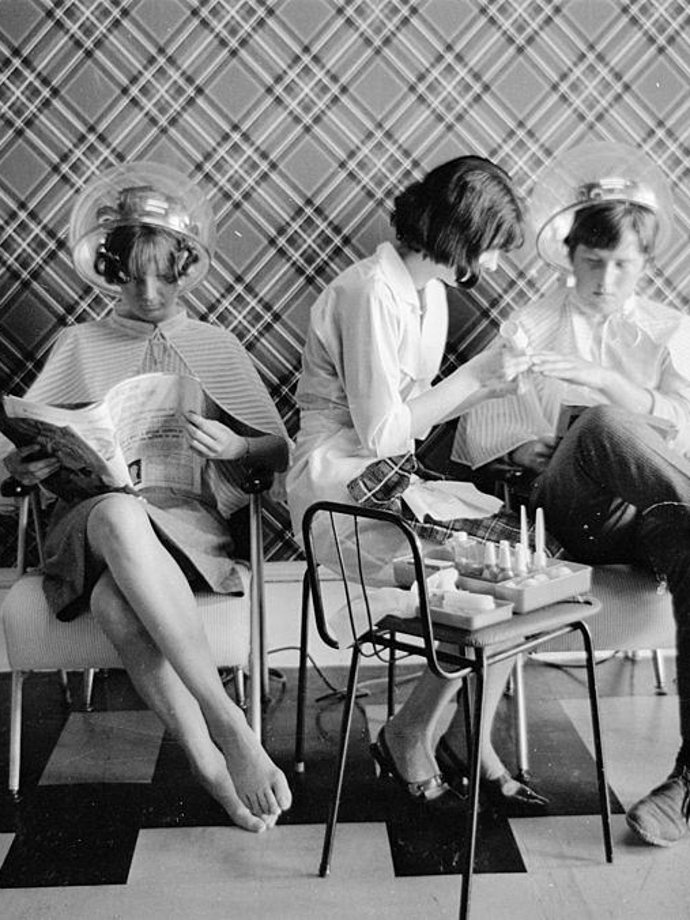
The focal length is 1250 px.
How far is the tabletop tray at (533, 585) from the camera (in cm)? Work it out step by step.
Edge pixels: (461, 588), (591, 569)
Real span ≈ 21.7 cm
Apparent span = √((591 - 461)² + (588 - 569)²) = 131 px
Distance = focal length · real span / apparent span = 1250 · 21.7 / 131 = 207.1 cm
